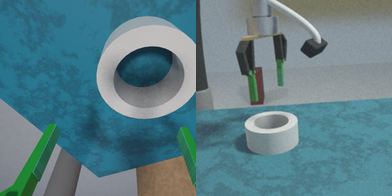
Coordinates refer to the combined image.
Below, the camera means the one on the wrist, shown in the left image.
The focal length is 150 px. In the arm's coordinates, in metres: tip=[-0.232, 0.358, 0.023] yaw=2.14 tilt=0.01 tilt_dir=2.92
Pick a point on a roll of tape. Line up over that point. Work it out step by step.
Roll of tape: at (160, 92)
Where the gripper would land: (120, 76)
Error right in the image ≈ 0.054 m
Error up in the image ≈ -0.010 m
Image right, in the arm's axes = (cos(yaw), sin(yaw)) = (cos(2.14), sin(2.14)) = (-0.539, 0.842)
Image up, in the arm's axes = (-sin(yaw), cos(yaw)) = (-0.842, -0.539)
Move = error right × image right + error up × image up = 0.054 × (-0.539, 0.842) + (-0.010) × (-0.842, -0.539) = (-0.021, 0.051) m
Target = tip + move = (-0.232, 0.358) + (-0.021, 0.051) = (-0.253, 0.409) m
Length of the move = √((-0.021)² + 0.051²) = 0.055 m
Lined up before the move (within 0.02 m)? 0.055 ≥ 0.02, so no
